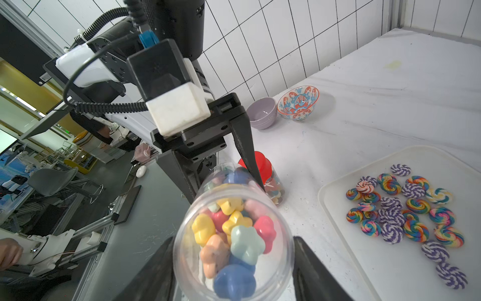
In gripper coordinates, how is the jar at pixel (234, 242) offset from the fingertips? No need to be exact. left by 0 millimeters; up by 12 millimeters; back by 7 millimeters
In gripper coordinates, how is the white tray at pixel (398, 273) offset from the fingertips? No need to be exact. right by 236 millimeters; down by 167 millimeters; forward by 82 millimeters
